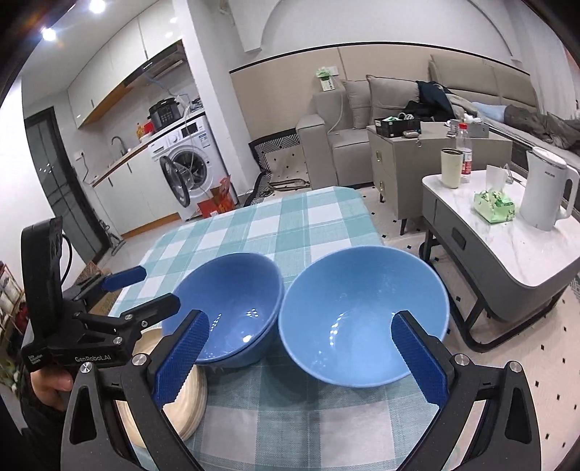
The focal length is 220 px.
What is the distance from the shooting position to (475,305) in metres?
0.488

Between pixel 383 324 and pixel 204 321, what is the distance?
0.710ft

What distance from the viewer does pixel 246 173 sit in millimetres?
1750

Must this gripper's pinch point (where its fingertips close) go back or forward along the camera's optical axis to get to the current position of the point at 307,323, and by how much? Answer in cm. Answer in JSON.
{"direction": "forward", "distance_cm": 10.8}

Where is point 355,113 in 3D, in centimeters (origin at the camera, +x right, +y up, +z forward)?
(45.5, 113.9, 155.8)

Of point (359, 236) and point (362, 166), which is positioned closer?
point (359, 236)

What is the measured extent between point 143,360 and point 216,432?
23.0 centimetres

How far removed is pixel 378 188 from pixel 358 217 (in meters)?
0.851

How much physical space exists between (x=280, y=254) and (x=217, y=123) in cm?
151.1

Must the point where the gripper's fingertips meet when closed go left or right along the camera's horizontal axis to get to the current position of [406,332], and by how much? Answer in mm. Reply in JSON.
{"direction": "right", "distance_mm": 48}

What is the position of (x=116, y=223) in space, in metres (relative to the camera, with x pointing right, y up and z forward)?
(-2.327, 0.351, 2.067)

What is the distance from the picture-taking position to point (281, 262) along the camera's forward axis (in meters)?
0.418

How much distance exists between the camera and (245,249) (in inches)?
18.89

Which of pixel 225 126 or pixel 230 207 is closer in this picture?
pixel 225 126

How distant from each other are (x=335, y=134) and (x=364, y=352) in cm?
172.9

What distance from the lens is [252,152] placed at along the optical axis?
1.977m

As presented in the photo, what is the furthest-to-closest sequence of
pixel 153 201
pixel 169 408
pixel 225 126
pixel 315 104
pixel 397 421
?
pixel 153 201 > pixel 315 104 > pixel 225 126 > pixel 169 408 > pixel 397 421

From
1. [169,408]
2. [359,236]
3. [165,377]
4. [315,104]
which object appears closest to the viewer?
[165,377]

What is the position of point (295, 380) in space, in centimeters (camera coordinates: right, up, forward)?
(-0.6, -15.8, 23.8)

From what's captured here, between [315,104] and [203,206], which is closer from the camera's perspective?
[203,206]

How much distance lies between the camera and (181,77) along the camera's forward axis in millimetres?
1498

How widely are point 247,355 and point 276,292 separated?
0.273 ft

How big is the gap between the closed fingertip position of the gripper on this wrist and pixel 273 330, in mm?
111

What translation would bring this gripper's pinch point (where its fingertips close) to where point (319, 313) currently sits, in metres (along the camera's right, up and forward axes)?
(0.022, -0.038, 0.126)

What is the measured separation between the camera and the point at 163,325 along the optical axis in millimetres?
234

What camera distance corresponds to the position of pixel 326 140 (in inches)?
50.92

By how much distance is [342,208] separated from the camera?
51.1cm
